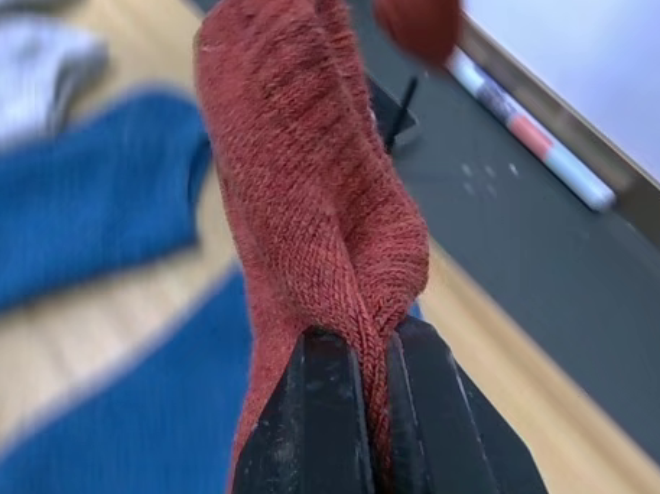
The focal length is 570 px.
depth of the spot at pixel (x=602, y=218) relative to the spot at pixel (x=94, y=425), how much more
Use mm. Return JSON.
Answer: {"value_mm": 926}
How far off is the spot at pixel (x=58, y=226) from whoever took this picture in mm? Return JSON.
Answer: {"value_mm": 242}
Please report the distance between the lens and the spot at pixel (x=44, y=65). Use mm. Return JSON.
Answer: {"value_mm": 285}
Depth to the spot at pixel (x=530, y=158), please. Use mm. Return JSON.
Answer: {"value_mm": 1181}
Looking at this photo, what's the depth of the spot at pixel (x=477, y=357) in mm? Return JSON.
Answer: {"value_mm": 229}
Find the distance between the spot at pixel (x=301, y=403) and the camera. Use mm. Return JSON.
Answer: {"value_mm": 67}
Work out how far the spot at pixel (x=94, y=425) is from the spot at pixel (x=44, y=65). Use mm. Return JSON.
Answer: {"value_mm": 189}
